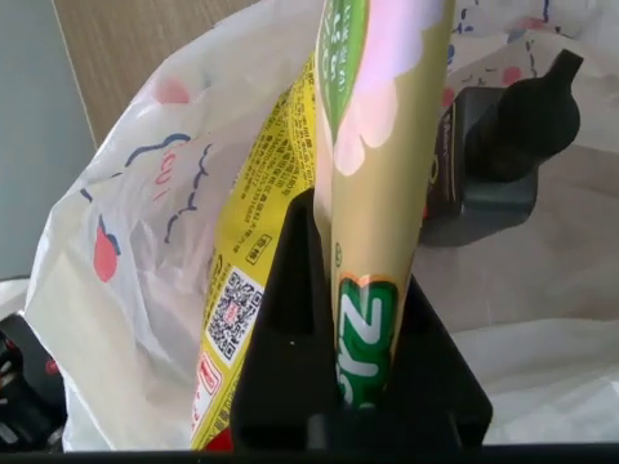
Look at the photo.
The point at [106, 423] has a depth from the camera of 21.8 centimeters.
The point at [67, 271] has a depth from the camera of 23.3 centimeters.
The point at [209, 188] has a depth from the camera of 25.1 centimeters.
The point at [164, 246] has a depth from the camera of 24.6 centimeters.
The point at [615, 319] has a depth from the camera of 25.7 centimeters.
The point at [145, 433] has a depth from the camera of 21.7 centimeters.
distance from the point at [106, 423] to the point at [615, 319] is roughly 29.6 centimeters
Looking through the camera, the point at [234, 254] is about 14.9 centimeters away.
